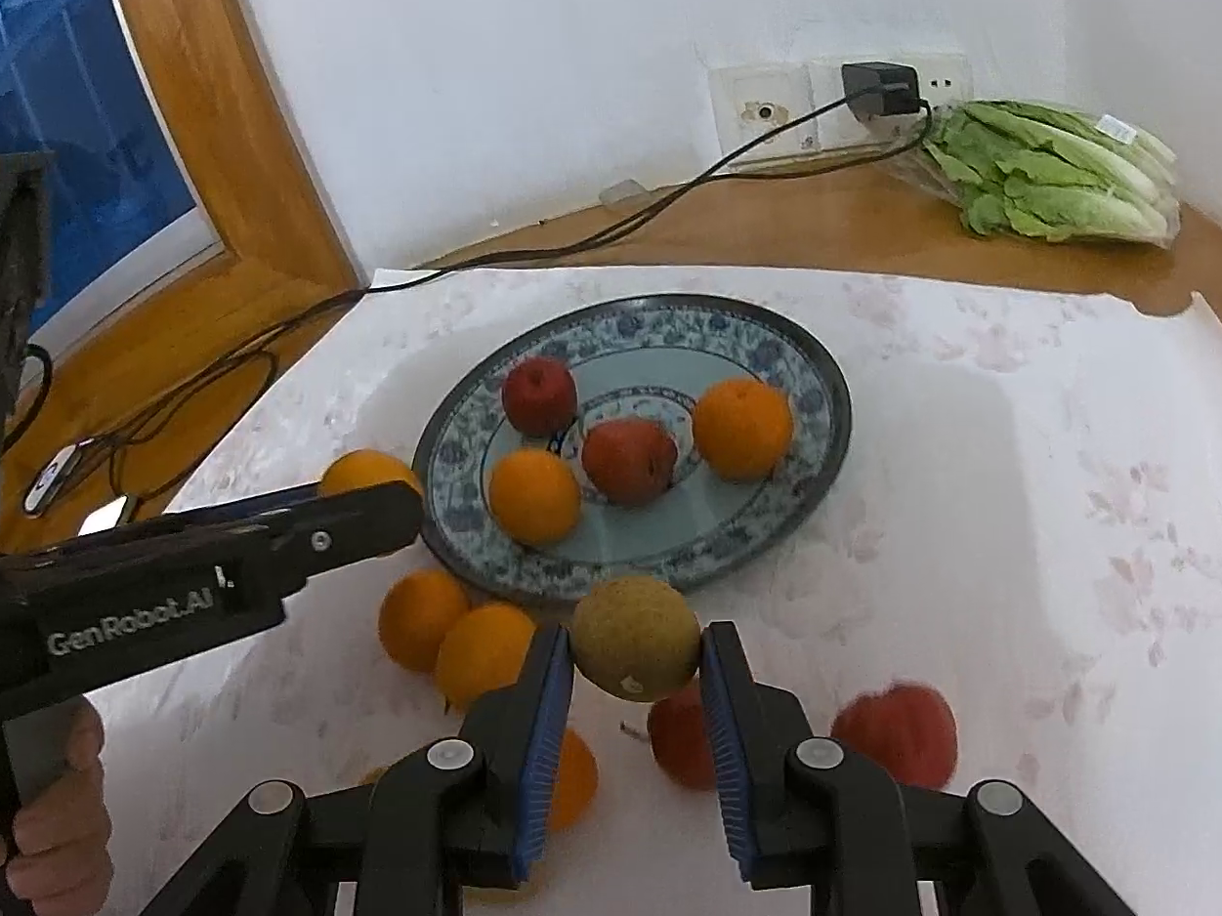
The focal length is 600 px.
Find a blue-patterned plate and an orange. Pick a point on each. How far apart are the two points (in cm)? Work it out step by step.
Blue-patterned plate: pixel (640, 356), depth ≈ 28.0 cm
Orange: pixel (743, 427), depth ≈ 19.7 cm
Gap in the image plane ≈ 5.3 cm
Depth gap = 28.0 − 19.7 = 8.3 cm
Straight-line distance = √(gap in the image plane² + depth gap²) = √(5.3² + 8.3²) = 9.8 cm
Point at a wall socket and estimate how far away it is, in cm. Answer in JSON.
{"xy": [765, 97], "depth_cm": 42.1}
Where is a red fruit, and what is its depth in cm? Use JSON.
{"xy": [906, 727], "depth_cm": 12.1}
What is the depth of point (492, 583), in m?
0.192
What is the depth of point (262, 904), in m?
0.045
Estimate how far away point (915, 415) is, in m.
0.226
